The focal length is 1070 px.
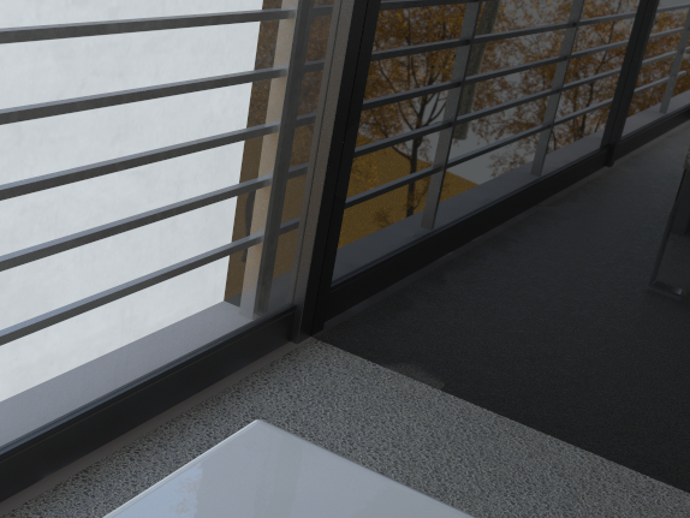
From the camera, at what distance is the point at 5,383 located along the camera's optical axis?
322 cm

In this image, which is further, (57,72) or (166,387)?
(57,72)

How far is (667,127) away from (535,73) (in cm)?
30

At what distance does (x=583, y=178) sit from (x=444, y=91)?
367mm

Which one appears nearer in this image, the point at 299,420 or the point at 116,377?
the point at 299,420

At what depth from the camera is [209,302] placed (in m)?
3.93

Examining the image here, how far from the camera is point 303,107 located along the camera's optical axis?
6224mm

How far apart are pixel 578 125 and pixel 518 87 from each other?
0.51ft

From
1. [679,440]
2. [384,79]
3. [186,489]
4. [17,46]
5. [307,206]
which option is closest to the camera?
[186,489]

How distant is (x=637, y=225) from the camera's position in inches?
87.2

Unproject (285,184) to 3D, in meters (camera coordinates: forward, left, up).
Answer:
(6.07, 0.33, 0.42)

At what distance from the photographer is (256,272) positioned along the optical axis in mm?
5960

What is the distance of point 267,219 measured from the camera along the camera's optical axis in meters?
5.94

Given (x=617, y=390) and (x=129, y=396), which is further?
(x=617, y=390)

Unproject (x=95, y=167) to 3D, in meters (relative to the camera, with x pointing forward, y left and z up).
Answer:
(5.08, 1.16, 0.42)

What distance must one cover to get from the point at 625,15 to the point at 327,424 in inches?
41.5

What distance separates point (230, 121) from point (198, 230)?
405 millimetres

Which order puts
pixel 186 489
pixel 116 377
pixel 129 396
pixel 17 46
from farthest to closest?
1. pixel 116 377
2. pixel 17 46
3. pixel 129 396
4. pixel 186 489

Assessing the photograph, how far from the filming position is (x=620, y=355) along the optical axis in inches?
90.6

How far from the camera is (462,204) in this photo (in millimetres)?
2410

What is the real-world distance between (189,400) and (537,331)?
2.59ft

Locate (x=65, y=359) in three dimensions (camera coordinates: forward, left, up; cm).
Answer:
(338, 87, -32)

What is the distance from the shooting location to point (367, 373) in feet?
8.46
